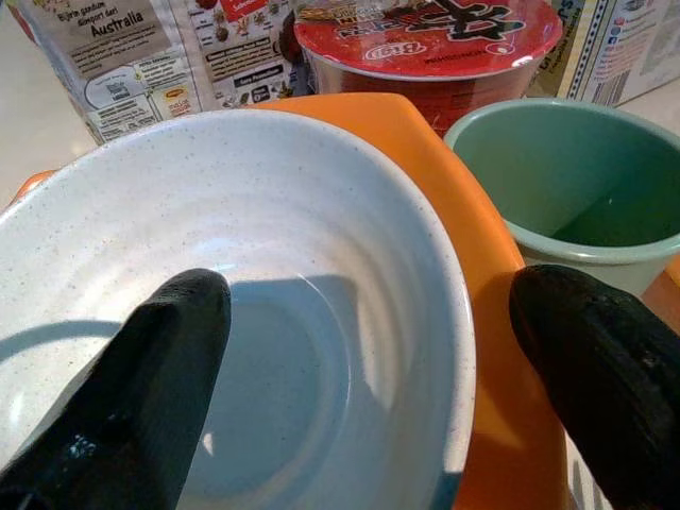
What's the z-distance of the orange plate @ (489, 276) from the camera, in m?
Roughly 0.111 meters from the viewpoint.
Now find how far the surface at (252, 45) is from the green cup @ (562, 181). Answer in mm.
Just about 192 millimeters.
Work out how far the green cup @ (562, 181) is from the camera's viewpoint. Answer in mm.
186 millimeters, roughly.
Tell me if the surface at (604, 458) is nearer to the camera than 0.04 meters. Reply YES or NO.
NO
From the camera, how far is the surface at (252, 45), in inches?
10.3 inches.
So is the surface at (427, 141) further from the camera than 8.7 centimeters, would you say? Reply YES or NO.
YES
